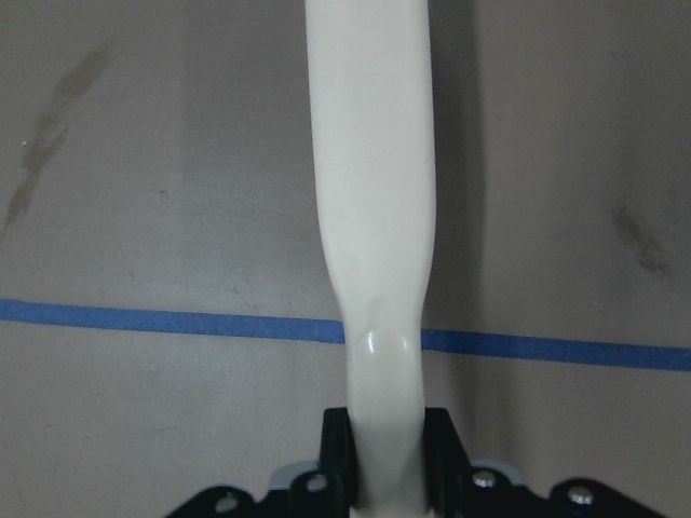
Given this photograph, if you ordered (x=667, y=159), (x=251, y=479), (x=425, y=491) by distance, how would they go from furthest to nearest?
(x=251, y=479), (x=667, y=159), (x=425, y=491)

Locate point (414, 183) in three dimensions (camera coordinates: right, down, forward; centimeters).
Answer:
(2.0, -2.2, 14.8)

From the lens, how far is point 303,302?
0.723ft

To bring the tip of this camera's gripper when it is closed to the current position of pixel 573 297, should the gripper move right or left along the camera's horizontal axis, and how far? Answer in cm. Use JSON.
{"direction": "right", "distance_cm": 8.3}

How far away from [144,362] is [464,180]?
0.537 feet

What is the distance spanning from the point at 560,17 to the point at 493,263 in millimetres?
104

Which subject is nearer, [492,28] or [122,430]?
[492,28]

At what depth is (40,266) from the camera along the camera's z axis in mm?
231

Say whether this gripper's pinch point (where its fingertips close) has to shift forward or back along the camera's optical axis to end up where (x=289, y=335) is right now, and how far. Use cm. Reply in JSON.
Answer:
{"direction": "forward", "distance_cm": 6.1}

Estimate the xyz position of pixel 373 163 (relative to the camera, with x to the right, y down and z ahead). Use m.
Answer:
(0.007, -0.028, 0.148)

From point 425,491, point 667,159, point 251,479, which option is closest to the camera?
point 425,491

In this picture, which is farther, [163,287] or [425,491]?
[163,287]

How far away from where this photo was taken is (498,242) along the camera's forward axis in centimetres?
21.2

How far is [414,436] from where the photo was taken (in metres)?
0.14

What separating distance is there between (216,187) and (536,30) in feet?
0.49

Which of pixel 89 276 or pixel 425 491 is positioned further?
pixel 89 276

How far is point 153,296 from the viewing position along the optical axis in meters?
0.23

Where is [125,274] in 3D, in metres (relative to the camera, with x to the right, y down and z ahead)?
(-0.100, 0.007, 0.227)

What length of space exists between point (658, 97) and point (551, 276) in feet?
0.28

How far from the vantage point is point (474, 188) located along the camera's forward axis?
212 millimetres

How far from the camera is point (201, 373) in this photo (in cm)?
22.6

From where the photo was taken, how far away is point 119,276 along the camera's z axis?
0.746ft

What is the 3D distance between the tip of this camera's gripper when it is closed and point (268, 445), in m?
0.08

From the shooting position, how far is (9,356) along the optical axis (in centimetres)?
23.4

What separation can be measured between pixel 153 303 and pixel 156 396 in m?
0.04

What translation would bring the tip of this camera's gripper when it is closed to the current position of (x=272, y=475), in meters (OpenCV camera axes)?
(-0.042, 0.030, 0.044)

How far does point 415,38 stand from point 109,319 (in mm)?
178
